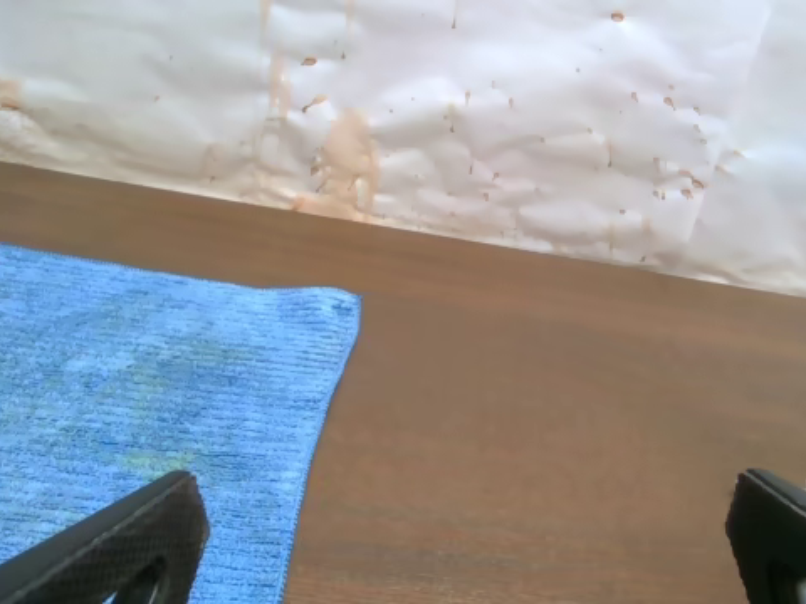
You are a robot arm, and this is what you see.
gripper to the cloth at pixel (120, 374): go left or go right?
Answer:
left
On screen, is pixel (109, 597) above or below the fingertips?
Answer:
below
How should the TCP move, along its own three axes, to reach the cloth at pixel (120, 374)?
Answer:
221 mm left; 116 mm down; 197 mm forward
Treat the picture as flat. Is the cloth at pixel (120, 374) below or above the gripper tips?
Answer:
above
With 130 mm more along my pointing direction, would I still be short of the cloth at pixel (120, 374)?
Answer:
yes
